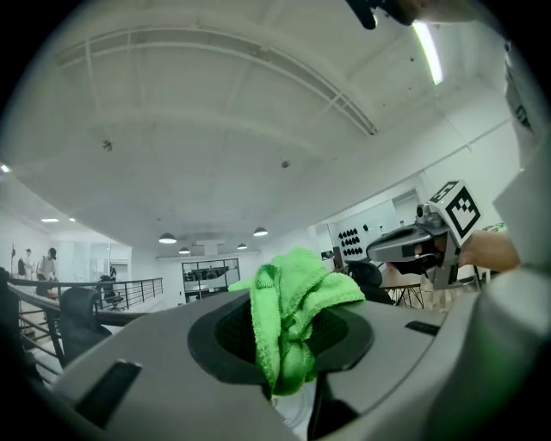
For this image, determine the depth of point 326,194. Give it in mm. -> 3513 mm
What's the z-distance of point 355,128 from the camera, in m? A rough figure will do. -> 2.36 m
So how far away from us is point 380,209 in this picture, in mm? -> 3855 mm
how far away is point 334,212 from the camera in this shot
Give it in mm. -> 3340 mm
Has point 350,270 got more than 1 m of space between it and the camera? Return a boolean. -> False
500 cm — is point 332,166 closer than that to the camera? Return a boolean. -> True
